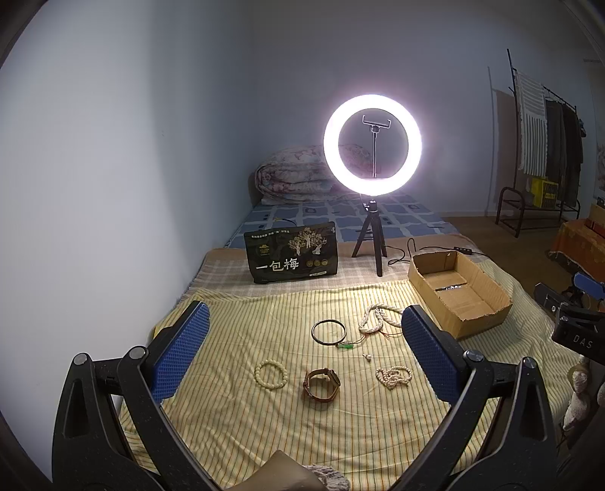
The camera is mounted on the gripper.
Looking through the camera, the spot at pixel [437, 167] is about 1729 mm away.
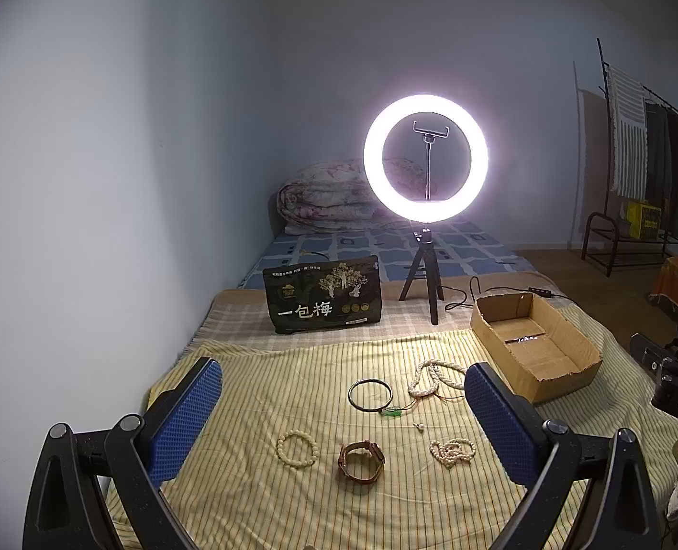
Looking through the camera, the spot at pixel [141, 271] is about 451 mm away.
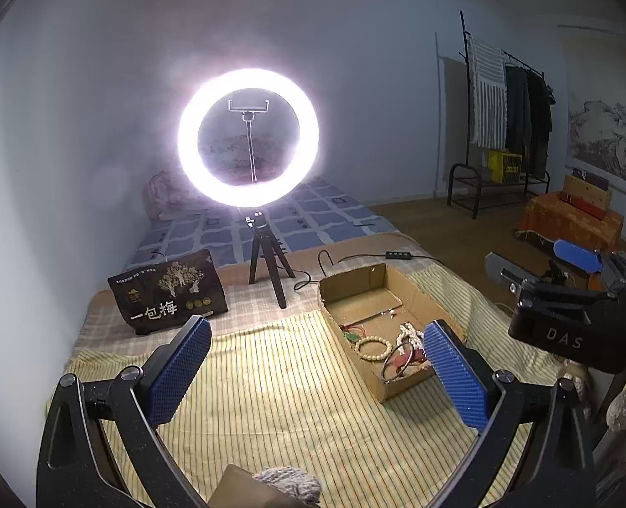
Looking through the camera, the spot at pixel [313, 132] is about 446 mm away.
